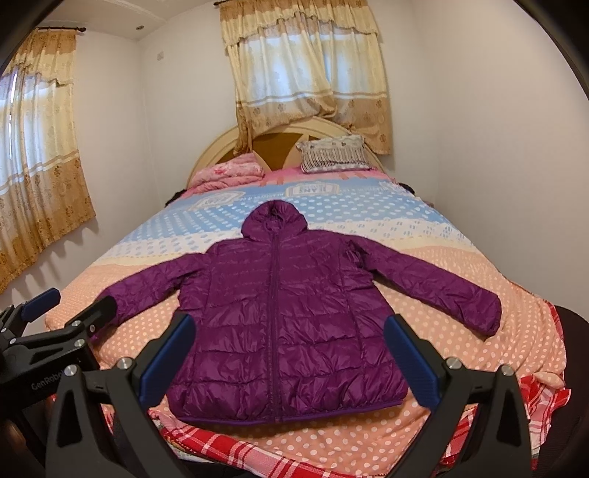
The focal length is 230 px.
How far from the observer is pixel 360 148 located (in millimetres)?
1725

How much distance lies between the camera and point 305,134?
71.85 inches

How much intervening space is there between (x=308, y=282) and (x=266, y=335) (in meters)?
0.16

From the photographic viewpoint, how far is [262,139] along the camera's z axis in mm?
1881

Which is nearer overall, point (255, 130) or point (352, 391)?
point (352, 391)

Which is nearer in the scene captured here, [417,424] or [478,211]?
[417,424]

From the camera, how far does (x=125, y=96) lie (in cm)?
151.4

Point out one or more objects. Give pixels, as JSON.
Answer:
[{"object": "red plaid blanket", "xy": [228, 452]}]

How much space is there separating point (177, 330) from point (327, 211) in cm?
87.4

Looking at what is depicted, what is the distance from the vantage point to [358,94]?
161.4 centimetres

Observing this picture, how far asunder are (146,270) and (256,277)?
1.160ft

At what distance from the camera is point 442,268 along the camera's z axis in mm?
448

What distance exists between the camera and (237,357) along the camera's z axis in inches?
13.18

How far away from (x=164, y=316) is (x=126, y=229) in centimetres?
194.3

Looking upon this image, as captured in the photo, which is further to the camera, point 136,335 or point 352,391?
point 136,335

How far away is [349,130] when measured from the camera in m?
1.79

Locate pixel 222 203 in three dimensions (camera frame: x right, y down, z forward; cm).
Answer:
(-36.3, -26.9, 122.3)

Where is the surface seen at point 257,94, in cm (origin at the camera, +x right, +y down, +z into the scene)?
(-26.4, -140.9, 166.6)
